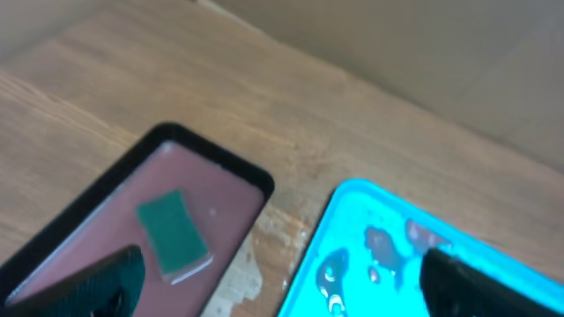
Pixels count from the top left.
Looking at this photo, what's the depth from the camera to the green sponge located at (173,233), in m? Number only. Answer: 0.325
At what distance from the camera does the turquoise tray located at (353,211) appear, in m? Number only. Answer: 0.429
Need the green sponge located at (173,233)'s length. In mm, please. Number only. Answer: 93
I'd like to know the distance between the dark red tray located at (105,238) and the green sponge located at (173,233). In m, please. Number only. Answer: 0.082
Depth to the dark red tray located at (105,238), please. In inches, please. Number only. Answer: 13.0
